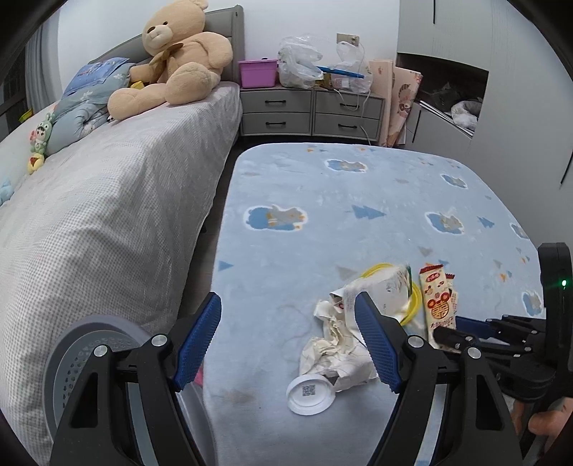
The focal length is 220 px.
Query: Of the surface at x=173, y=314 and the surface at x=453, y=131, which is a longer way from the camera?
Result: the surface at x=453, y=131
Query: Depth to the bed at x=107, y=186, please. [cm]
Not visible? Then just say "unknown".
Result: approx. 30.5 cm
